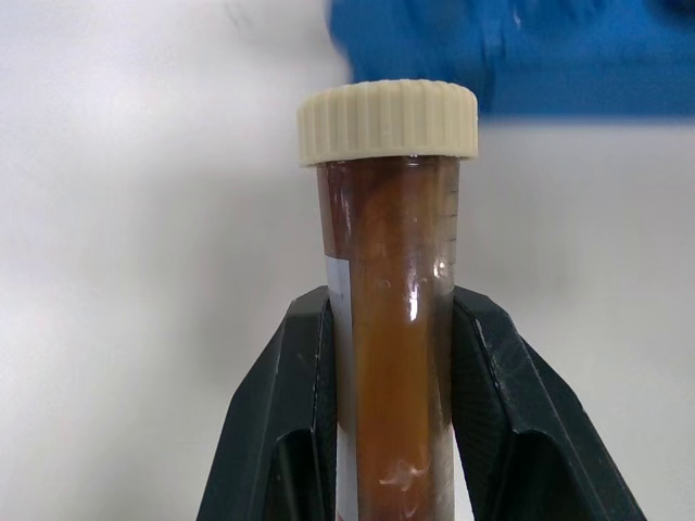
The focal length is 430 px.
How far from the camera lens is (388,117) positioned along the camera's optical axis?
0.228 feet

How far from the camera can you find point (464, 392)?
0.074 meters

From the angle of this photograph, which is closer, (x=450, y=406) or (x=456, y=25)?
(x=450, y=406)

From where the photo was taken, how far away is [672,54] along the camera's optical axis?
0.385ft

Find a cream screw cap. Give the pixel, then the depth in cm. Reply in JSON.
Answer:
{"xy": [389, 122], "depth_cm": 7.0}

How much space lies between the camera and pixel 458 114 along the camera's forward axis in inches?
2.87

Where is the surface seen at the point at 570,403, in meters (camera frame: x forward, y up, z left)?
(0.062, -0.020, -0.033)

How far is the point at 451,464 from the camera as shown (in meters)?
0.086

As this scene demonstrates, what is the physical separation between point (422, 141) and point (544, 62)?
3.17 inches

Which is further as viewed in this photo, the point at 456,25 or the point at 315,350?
the point at 456,25

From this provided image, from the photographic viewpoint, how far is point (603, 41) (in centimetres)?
12.1

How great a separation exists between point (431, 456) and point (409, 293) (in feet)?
0.103

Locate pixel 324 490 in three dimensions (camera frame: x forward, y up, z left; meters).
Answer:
(0.065, -0.035, 0.003)

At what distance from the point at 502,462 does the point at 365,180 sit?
49mm

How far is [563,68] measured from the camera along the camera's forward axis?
12.4 centimetres

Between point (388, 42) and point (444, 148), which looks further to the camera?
point (388, 42)

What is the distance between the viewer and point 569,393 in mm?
63

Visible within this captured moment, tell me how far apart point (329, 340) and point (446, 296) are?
0.075 feet
